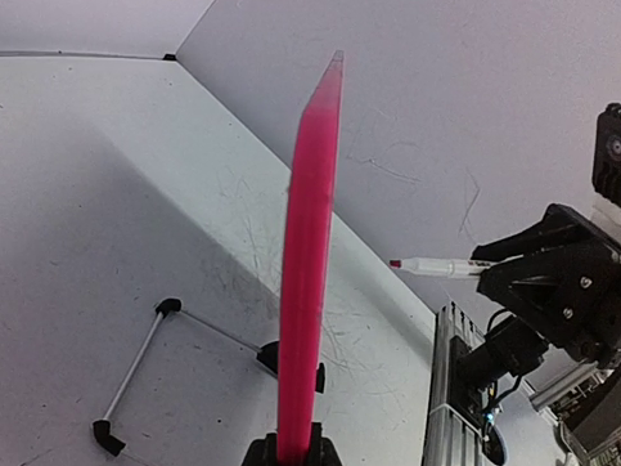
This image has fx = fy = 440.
### From where this photo was taken, how far away is the spot at pixel (405, 406) in inches? Answer in JSON.
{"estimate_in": 20.1}

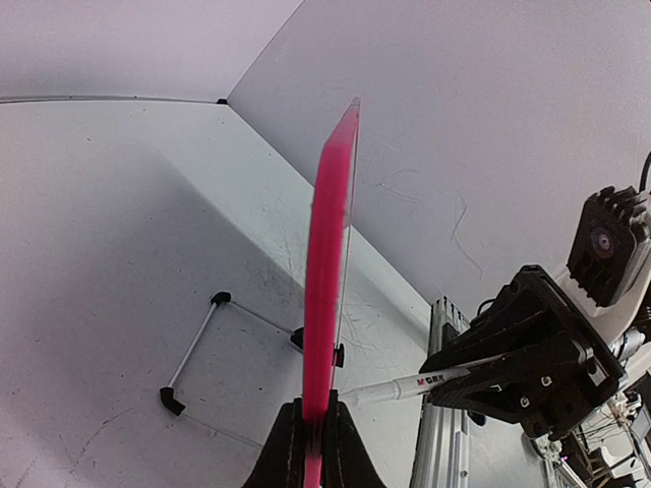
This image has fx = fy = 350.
### From where this photo was taken, how far away is the spot at pixel (109, 454) in inches? Answer in JSON.
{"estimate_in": 7.3}

